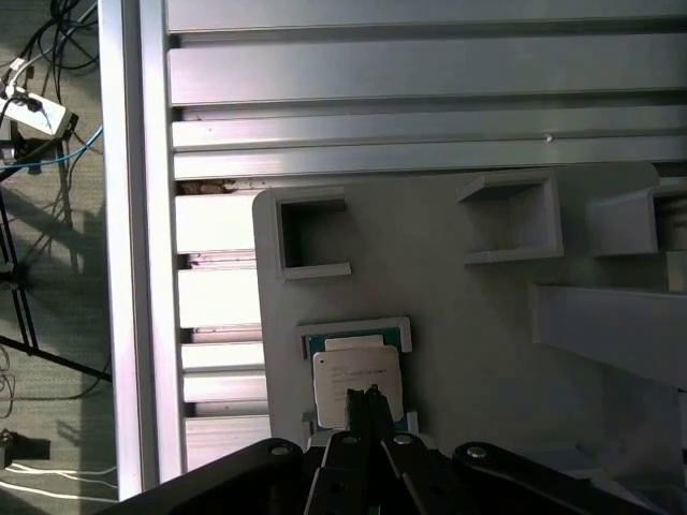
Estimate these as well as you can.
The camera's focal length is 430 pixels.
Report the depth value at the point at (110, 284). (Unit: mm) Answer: 226 millimetres
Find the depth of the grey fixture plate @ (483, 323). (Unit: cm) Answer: 22 centimetres
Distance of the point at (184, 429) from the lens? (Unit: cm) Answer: 23 centimetres
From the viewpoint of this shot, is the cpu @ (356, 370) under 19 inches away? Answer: yes
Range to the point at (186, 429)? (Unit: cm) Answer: 23 centimetres
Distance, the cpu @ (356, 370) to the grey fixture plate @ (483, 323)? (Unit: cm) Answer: 7 centimetres
